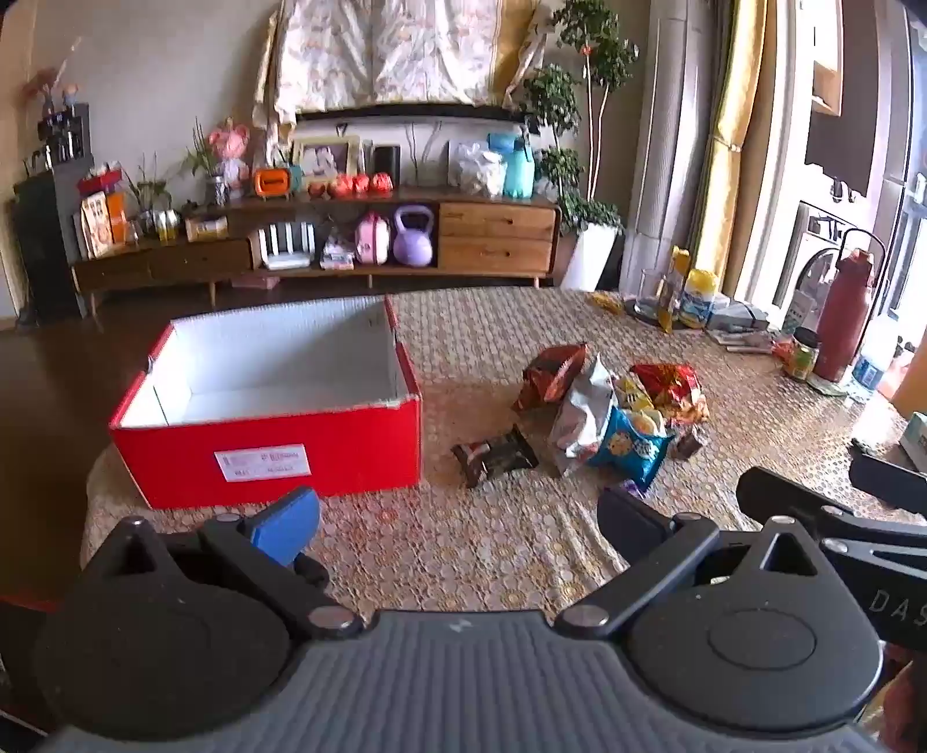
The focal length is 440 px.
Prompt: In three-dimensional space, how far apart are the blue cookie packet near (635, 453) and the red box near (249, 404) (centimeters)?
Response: 45.0 centimeters

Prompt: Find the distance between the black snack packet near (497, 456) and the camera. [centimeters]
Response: 41.0 centimeters

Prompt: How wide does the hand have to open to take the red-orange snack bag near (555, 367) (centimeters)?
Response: 5.2 centimeters

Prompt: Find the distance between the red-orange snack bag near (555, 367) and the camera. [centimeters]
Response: 45.1 centimeters

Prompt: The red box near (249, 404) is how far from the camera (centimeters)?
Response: 49.7 centimeters

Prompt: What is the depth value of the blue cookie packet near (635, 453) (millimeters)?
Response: 409 millimeters

